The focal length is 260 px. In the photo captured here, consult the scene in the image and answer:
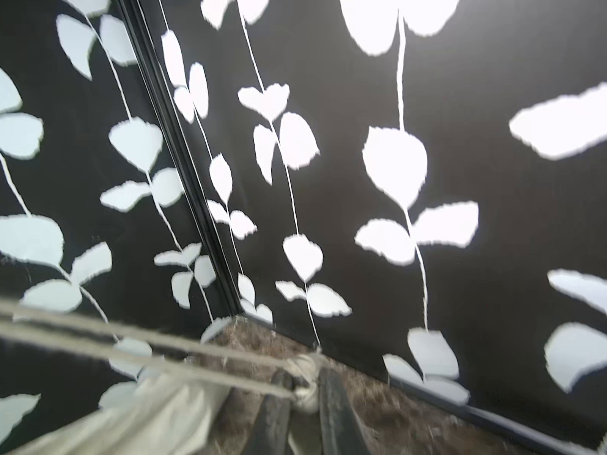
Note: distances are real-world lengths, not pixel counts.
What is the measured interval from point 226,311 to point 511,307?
26.45 inches

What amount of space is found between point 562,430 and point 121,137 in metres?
0.87

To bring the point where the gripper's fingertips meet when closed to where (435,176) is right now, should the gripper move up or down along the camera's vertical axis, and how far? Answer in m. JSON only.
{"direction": "up", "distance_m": 0.111}

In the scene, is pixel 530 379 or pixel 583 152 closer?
pixel 583 152

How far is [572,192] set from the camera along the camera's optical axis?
9.65 inches

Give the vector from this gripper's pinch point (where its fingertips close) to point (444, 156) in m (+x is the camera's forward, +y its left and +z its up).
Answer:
(0.204, -0.164, 0.130)

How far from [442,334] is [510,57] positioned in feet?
1.11

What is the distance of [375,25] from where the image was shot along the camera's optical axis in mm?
291

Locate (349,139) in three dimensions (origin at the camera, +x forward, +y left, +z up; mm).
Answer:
(361, -64, 115)

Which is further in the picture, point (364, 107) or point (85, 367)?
point (85, 367)

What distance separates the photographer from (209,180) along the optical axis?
61.4cm

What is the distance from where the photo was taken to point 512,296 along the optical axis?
0.31 metres

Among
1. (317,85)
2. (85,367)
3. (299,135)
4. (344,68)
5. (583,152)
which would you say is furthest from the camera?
(85,367)

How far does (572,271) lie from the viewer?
26.7cm

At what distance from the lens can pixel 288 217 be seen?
19.59 inches

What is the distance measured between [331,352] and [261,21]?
57.0cm

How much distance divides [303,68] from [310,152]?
10.8 centimetres

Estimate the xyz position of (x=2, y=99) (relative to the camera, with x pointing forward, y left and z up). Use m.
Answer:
(0.417, 0.489, 0.194)

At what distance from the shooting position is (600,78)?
0.689 feet

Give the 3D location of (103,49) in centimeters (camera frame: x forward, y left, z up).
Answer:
(51.4, 39.8, 33.2)

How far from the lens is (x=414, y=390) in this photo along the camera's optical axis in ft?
1.44

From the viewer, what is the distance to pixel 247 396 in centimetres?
48.5

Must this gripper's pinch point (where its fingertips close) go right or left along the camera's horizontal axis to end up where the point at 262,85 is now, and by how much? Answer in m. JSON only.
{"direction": "left", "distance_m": 0.067}

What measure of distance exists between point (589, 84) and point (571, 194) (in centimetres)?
8.9

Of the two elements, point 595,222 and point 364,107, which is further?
point 364,107

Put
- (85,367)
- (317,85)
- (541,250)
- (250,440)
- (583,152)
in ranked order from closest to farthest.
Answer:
(250,440) → (583,152) → (541,250) → (317,85) → (85,367)

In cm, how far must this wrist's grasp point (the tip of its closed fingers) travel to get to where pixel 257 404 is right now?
46.0
